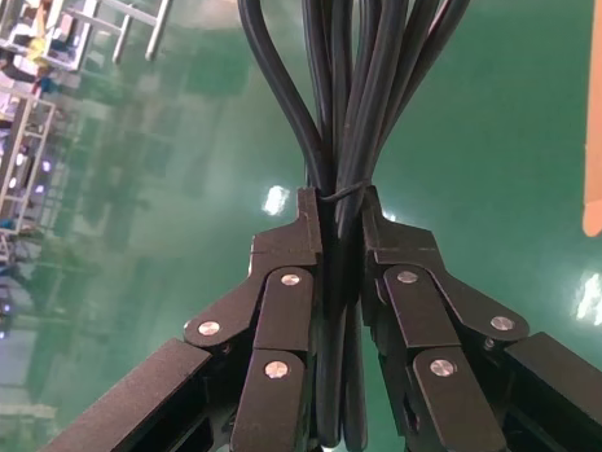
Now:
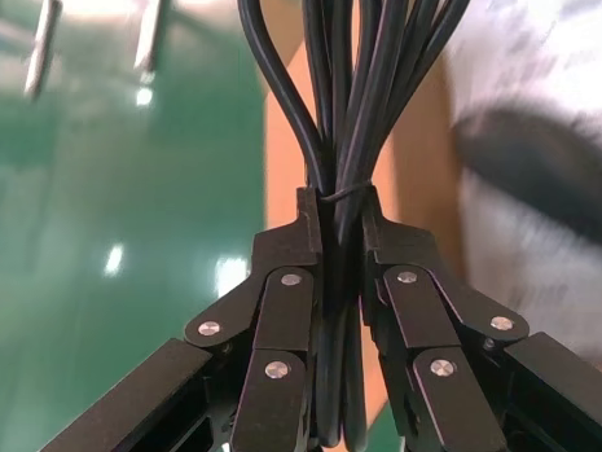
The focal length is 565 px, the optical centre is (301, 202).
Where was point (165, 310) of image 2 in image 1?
hidden
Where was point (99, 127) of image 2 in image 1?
[301, 61]
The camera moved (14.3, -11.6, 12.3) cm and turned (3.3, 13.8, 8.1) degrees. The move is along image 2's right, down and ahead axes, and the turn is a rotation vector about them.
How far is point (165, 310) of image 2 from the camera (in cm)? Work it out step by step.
In image 1: hidden, so can't triangulate
Estimated depth ≈ 171.9 cm
